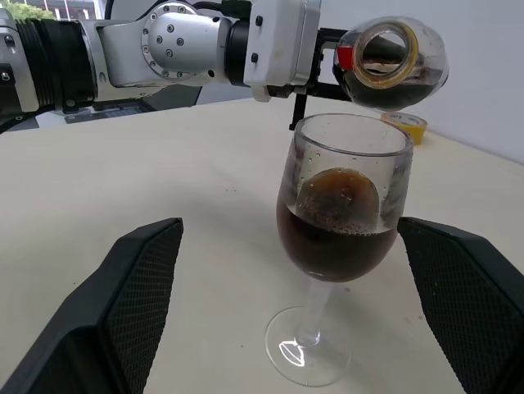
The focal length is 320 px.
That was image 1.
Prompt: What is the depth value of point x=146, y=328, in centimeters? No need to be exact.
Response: 7

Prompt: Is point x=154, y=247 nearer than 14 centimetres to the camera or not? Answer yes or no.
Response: yes

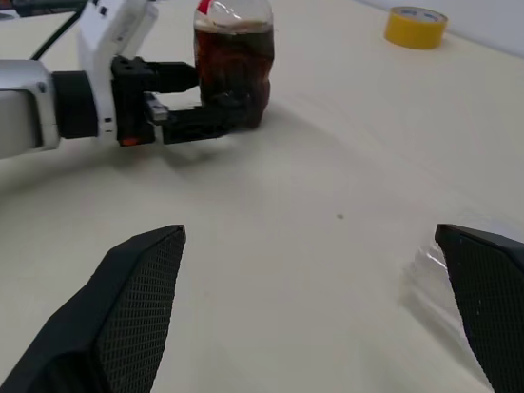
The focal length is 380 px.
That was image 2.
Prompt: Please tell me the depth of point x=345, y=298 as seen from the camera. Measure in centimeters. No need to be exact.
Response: 22

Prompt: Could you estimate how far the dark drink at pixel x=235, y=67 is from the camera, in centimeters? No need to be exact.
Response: 31

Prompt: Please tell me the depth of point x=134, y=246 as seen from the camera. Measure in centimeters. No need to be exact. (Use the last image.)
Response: 8

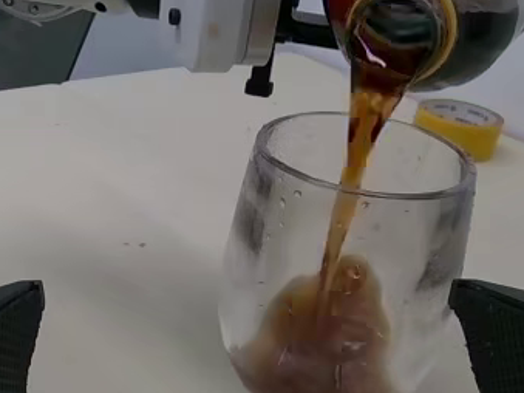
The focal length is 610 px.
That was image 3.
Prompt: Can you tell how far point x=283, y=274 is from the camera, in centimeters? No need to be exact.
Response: 17

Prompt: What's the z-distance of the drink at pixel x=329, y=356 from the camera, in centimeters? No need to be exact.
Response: 17

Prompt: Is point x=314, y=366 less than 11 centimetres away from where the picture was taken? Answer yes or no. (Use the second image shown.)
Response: no

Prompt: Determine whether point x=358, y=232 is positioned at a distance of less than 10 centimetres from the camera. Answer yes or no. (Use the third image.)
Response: no

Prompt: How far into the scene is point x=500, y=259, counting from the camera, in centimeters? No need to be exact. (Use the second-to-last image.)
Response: 8

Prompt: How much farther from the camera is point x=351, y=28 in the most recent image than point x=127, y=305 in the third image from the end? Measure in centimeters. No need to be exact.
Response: 12

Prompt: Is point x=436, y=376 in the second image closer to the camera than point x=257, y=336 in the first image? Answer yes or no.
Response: yes

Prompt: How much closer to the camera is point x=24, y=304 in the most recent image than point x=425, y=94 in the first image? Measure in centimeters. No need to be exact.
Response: 9

